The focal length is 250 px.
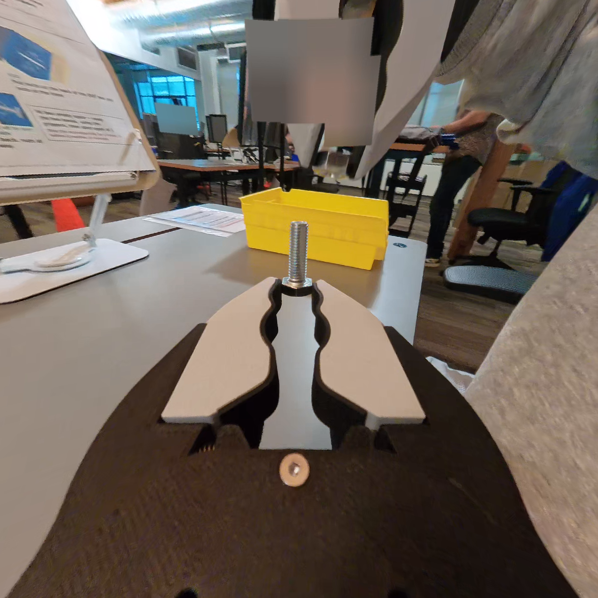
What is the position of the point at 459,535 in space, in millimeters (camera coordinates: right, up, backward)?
(27, -39, -42)

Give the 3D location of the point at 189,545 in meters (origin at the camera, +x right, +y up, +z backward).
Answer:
(-0.018, -0.040, -0.041)

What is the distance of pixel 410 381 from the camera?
0.239ft

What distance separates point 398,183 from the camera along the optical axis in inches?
92.74

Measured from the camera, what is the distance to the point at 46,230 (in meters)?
2.646

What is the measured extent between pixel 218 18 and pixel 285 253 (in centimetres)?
667.1

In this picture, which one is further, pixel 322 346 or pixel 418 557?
pixel 322 346

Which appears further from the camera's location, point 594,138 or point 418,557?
point 594,138

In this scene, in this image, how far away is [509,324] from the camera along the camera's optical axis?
0.206 meters

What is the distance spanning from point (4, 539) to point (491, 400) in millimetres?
321

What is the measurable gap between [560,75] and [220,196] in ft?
17.020

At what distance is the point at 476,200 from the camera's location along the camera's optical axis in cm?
232.8

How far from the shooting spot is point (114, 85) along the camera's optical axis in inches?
16.02

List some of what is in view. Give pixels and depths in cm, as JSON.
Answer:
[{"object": "silver bolt", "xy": [298, 250], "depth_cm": 12.7}, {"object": "yellow plastic bin", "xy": [315, 223], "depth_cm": 46.5}, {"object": "grey table", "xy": [129, 323], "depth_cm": 30.6}, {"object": "document stand", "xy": [64, 129], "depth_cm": 34.0}]

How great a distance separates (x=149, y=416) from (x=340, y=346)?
0.188 ft

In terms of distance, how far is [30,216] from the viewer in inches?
118.41

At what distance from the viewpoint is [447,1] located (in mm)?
102

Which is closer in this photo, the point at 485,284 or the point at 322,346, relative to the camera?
the point at 322,346
